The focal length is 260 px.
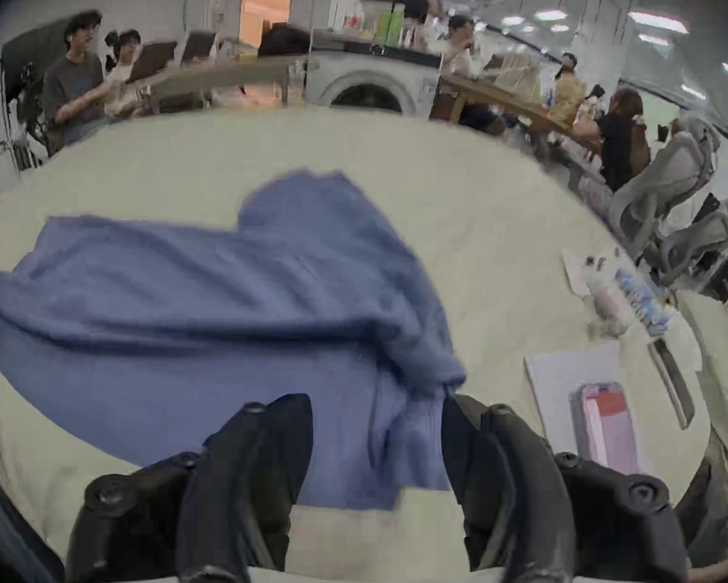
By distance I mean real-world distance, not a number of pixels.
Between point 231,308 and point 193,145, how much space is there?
19.38 inches

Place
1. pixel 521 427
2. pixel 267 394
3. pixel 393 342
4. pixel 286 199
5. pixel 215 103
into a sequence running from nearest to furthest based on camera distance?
1. pixel 521 427
2. pixel 267 394
3. pixel 393 342
4. pixel 286 199
5. pixel 215 103

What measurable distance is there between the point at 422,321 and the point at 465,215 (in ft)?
0.72

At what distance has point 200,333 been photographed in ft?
0.58

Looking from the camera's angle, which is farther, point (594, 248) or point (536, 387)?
point (594, 248)

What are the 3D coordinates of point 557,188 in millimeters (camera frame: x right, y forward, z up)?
(534, 563, 280)

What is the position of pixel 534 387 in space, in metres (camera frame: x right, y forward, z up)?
(0.146, 0.188, -0.085)

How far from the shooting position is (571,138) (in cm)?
93.2

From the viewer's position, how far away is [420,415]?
6.42 inches

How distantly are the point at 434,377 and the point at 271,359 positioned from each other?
117 millimetres

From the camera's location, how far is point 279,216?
0.27 m

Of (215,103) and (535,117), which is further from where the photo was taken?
(215,103)

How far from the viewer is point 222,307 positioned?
0.19 meters

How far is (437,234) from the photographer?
0.31 m

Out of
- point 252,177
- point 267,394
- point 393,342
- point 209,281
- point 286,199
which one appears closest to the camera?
point 267,394

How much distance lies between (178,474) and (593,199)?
1.47 metres

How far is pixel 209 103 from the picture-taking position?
1.29 metres

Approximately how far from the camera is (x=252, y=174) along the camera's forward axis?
35.7 cm

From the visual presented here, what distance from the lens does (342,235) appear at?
262 mm

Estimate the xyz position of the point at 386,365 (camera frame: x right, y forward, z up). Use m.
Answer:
(0.016, 0.190, -0.055)

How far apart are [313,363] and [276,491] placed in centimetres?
12.1
